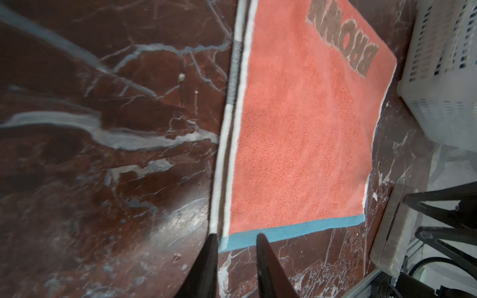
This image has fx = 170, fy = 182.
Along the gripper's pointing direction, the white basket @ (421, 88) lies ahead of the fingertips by 22.6cm.
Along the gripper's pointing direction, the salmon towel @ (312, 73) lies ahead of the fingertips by 11.7cm.
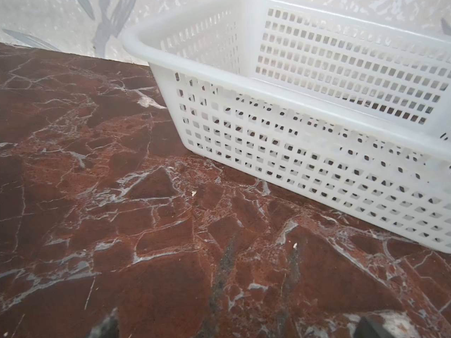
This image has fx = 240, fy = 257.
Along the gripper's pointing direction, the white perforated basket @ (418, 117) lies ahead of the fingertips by 27.0cm.
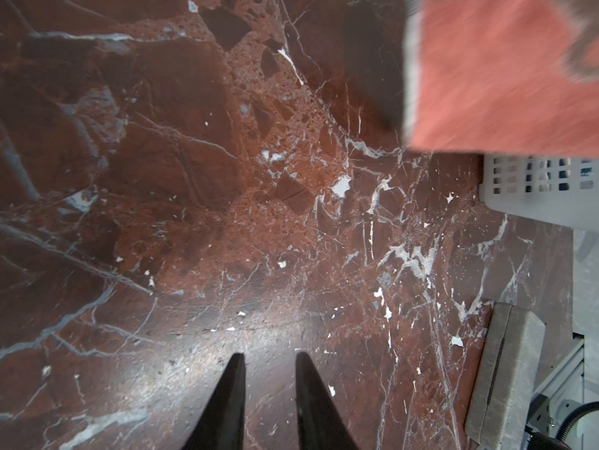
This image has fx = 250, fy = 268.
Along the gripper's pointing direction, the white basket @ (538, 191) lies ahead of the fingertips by 16.9cm.
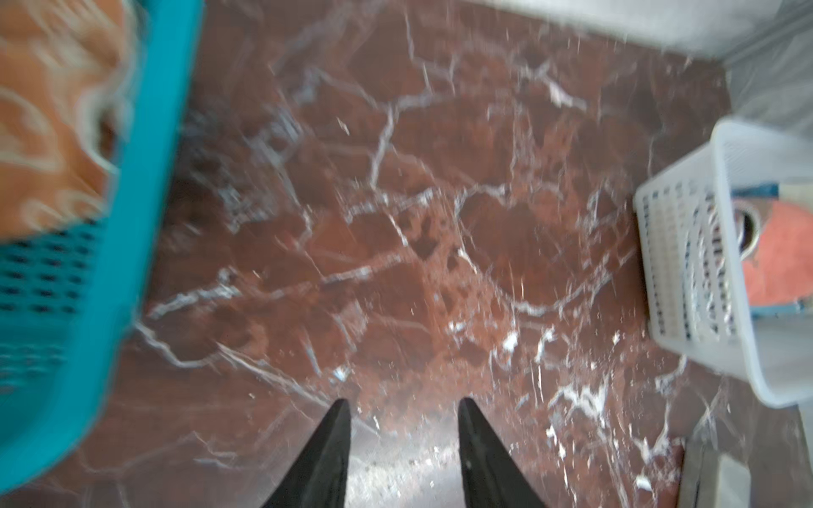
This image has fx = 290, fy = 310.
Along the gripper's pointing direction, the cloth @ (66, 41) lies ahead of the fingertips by 12.9cm.
